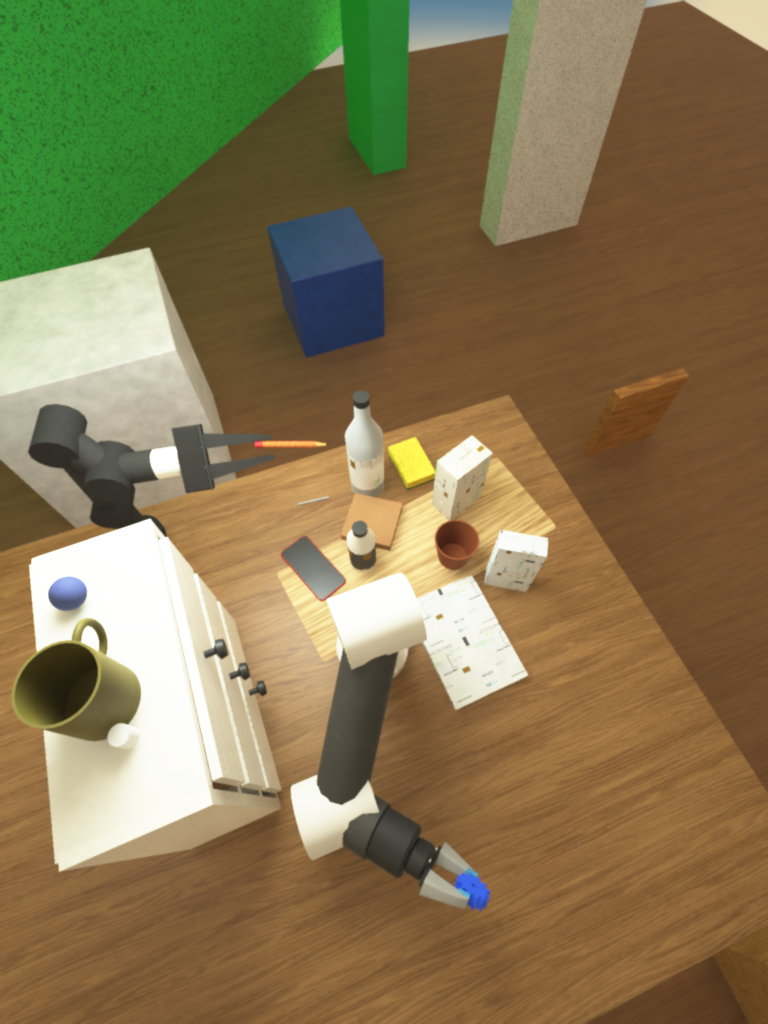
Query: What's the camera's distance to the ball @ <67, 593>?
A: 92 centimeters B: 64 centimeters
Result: B
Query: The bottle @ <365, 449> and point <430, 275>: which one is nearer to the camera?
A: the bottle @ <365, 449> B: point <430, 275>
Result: A
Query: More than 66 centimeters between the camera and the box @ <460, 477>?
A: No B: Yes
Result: B
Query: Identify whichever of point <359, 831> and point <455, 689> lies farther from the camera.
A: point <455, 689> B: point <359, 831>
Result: A
